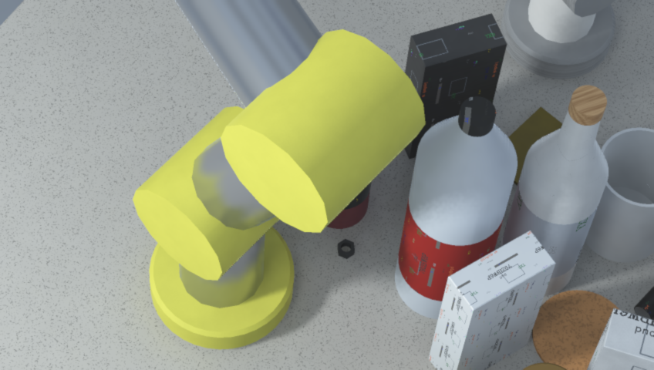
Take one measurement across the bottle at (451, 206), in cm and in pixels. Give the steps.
True size: about 8.5 cm
Opposite edges: (408, 198), (503, 217)
Apparent size = sqrt((503 - 408)^2 + (217 - 198)^2) = 97 px
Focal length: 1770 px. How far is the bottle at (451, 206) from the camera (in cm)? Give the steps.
Depth = focal length * true size / apparent size = 1770 * 8.5 / 97 = 155.1 cm
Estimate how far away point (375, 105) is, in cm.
129.9
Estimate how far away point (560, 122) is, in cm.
182.8
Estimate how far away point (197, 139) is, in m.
1.55
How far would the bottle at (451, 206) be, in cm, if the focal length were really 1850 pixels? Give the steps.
Depth = focal length * true size / apparent size = 1850 * 8.5 / 97 = 162.1 cm
